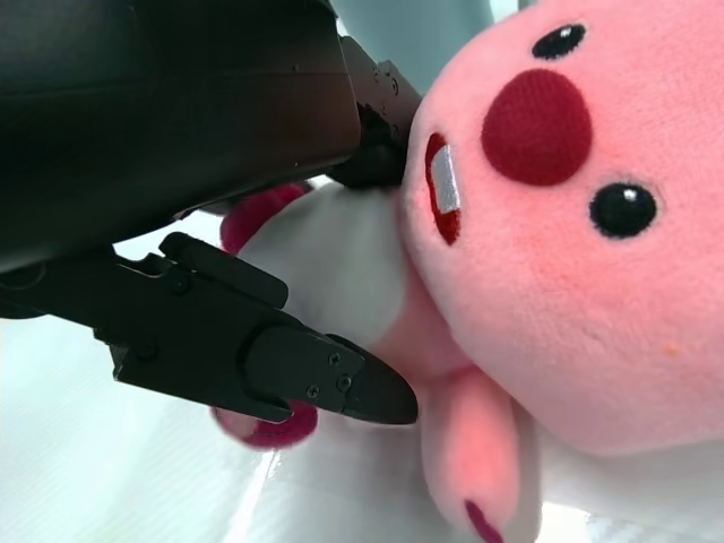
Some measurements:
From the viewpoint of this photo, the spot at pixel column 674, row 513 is 11.3 centimeters away.
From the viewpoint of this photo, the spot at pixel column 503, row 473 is 11.1 centimeters away.
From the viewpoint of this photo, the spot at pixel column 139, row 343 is 7.9 centimeters away.
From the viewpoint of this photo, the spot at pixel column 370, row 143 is 12.0 centimeters away.
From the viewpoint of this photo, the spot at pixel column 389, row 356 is 12.2 centimeters away.
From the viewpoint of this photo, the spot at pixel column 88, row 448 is 20.8 centimeters away.
